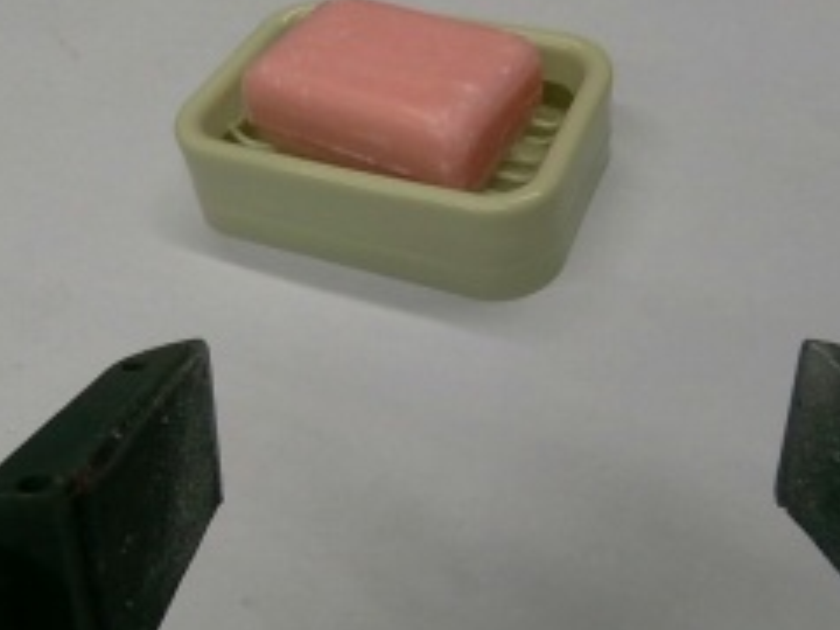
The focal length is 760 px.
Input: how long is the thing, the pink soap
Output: Around 8.0 centimeters, longest side.
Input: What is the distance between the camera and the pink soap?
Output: It's about 20.9 centimeters away.
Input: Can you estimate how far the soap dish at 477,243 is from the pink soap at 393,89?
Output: ~4.9 centimeters
